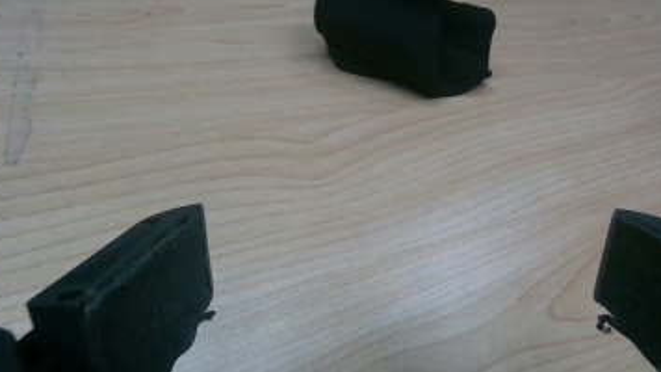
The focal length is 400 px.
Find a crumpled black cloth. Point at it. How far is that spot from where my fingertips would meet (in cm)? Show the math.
Where the fingertips would meet: at (400, 235), depth ≈ 11.4 cm
Crumpled black cloth: at (403, 36), depth ≈ 22.3 cm
Forward = object depth - fingertip depth = 22.3 - 11.4 = 10.9 cm
Right of the fingertips ≈ 1.1 cm
Down from the fingertips ≈ -10.3 cm
Total distance = sqrt(forward^2 + right^2 + down^2) = sqrt(10.9^2 + 1.1^2 + (-10.3)^2) = 15.0 cm
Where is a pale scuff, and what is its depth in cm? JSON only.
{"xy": [21, 88], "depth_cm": 19.7}
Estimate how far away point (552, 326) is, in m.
0.144
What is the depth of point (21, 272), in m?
0.132
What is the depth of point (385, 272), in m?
0.151
